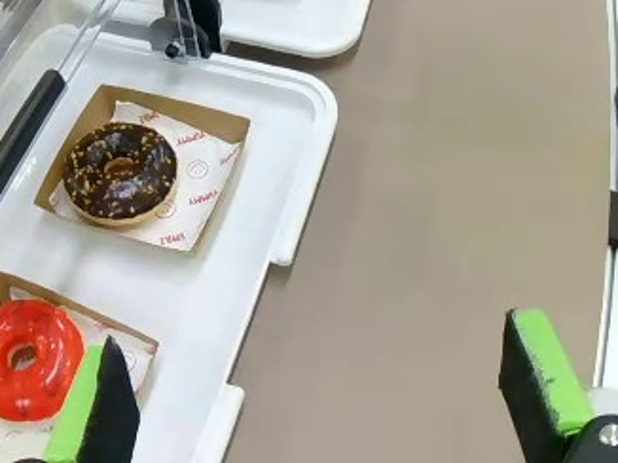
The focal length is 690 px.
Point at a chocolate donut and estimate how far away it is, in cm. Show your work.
Pixel: (118, 177)
Edges: (80, 212), (159, 133)
Apparent span = sqrt((159 - 80)^2 + (212 - 133)^2) = 112 px
Real span ≈ 9.3 cm
Distance from the camera = focal length * real span / apparent span = 690 * 9.3 / 112 = 57.3 cm
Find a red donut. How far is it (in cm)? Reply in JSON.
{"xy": [25, 348], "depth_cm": 45.7}
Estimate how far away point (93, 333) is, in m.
0.48
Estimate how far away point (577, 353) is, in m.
0.47
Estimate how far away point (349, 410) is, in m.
0.46
